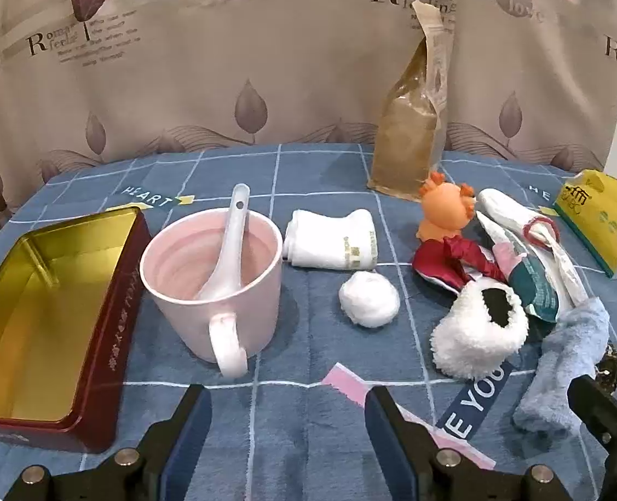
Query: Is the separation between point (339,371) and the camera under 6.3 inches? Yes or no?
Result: no
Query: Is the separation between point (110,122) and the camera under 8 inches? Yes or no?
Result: no
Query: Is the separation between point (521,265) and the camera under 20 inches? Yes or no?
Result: yes
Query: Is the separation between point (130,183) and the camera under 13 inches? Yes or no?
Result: no
